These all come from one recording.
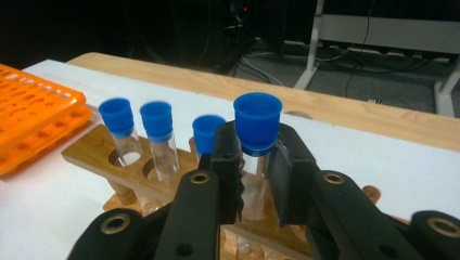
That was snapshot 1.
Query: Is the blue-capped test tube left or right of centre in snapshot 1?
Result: Left.
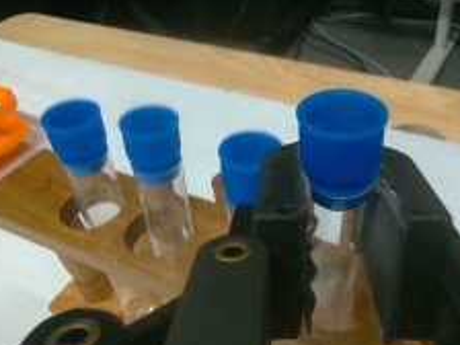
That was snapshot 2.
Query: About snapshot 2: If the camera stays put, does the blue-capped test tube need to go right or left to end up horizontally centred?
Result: Right.
